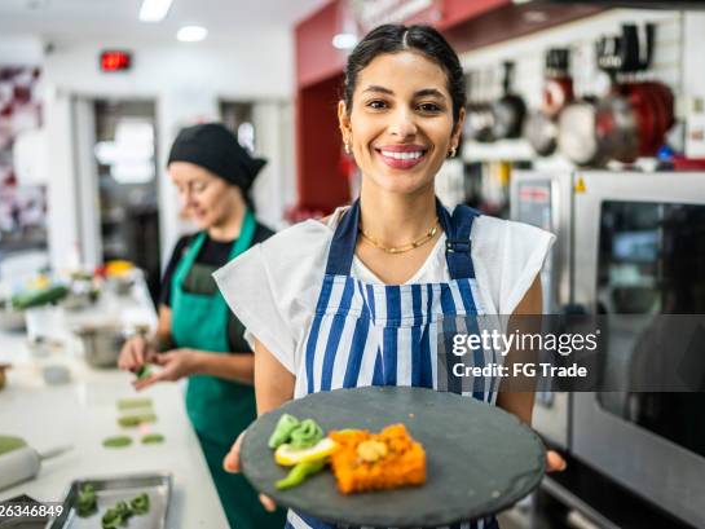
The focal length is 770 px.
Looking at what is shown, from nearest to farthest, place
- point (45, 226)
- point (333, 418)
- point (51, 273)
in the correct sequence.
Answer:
point (333, 418) < point (51, 273) < point (45, 226)

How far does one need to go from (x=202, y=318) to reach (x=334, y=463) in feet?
4.39

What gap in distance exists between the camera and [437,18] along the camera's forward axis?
3.52m

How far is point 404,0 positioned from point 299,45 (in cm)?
231

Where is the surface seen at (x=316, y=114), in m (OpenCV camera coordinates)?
(-0.31, -1.30, 6.62)

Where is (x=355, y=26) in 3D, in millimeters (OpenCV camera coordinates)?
(15, -1316, 4235)

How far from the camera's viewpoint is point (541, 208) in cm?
214

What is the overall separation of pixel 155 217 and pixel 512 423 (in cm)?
689

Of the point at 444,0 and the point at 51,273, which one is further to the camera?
the point at 51,273

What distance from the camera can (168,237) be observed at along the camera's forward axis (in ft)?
24.0

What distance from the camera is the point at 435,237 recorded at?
1.25 m

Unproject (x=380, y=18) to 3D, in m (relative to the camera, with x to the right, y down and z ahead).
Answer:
(0.15, -1.30, 4.04)

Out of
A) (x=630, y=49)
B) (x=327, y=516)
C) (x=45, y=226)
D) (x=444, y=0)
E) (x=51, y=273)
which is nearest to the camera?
(x=327, y=516)

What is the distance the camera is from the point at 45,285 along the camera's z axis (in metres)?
3.60

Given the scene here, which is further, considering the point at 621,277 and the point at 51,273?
the point at 51,273

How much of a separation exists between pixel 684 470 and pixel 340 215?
94 cm

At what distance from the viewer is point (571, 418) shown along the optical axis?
2010 mm

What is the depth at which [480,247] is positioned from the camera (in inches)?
48.2

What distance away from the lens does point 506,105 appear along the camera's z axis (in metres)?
3.96

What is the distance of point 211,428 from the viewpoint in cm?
210

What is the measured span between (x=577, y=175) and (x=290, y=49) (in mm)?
4930

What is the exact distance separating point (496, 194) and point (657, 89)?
1.57 metres
